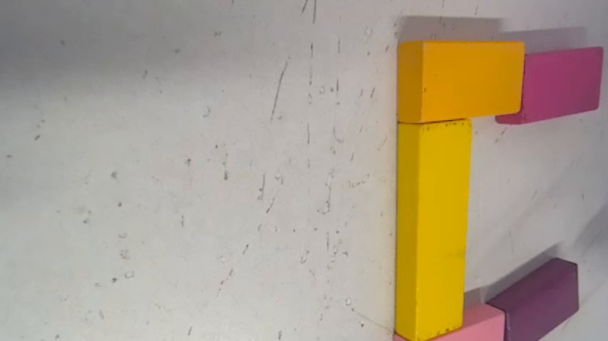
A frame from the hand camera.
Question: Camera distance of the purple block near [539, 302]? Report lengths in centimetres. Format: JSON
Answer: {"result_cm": 27.6}

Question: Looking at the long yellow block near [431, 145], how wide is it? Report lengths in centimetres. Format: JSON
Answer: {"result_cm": 3.2}

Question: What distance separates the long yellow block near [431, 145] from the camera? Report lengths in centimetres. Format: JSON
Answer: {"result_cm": 21.2}

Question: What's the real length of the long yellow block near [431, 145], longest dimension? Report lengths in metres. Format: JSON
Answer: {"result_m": 0.089}

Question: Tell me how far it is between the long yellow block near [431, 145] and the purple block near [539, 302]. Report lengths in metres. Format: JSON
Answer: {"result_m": 0.119}

